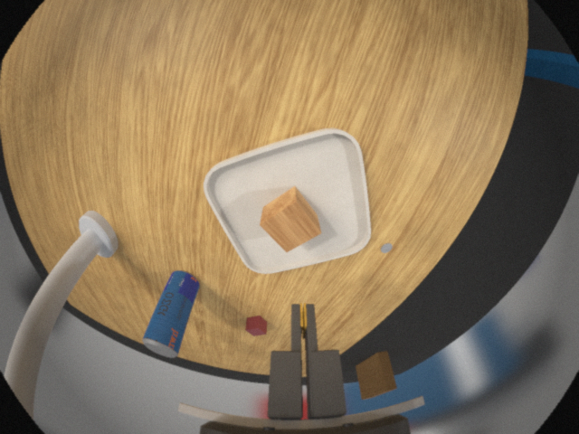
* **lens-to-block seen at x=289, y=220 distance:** 194 millimeters.
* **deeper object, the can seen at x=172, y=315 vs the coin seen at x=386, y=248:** The coin.
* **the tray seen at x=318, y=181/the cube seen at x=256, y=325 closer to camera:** The tray.
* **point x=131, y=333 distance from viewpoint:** 496 millimeters.
